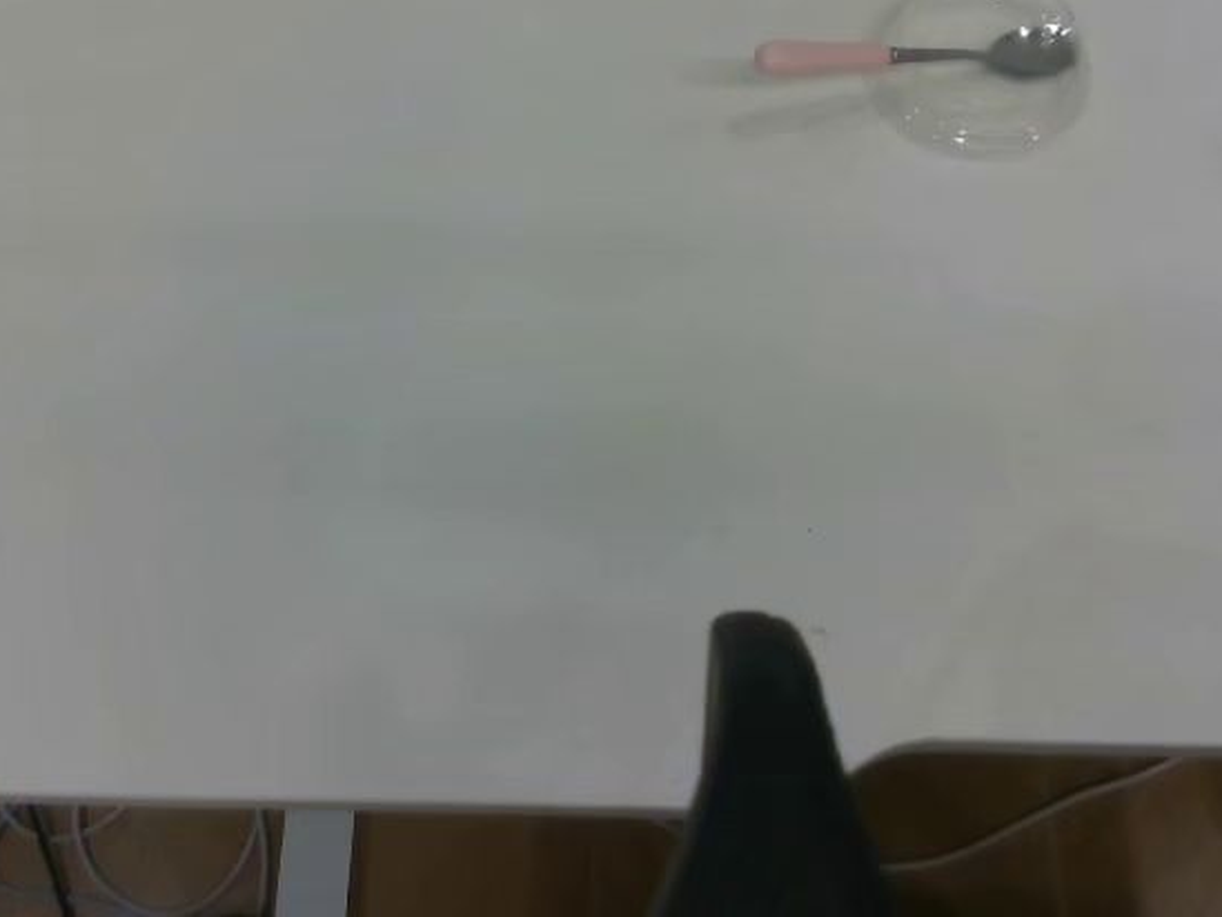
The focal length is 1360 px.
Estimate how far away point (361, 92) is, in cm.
56.8
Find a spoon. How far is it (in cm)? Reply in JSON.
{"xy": [1029, 50], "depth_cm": 56.9}
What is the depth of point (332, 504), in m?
0.487
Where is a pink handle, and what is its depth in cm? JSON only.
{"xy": [777, 58], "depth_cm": 57.0}
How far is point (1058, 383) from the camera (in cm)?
50.4
